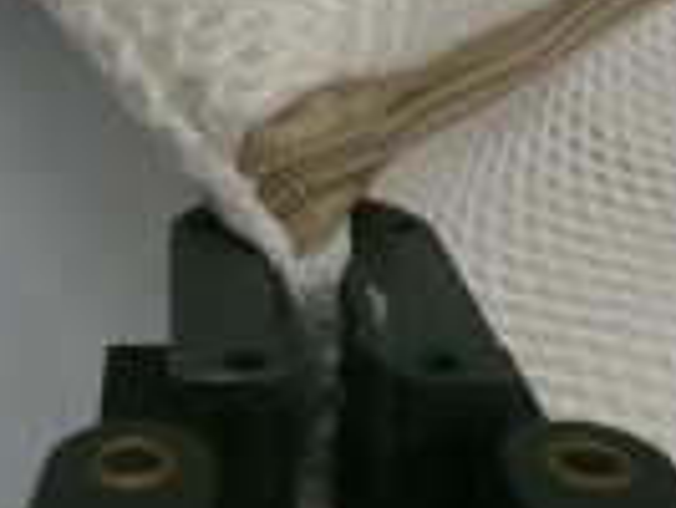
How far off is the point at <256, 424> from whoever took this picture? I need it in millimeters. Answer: About 80 mm.
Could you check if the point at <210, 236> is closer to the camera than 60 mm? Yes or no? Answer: No.
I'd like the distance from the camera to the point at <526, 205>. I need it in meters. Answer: About 0.165 m.
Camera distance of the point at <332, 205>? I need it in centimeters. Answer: About 11.4 cm.
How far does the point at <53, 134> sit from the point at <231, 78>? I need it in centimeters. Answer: About 6.3 cm.
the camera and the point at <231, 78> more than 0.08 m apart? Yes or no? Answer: Yes.
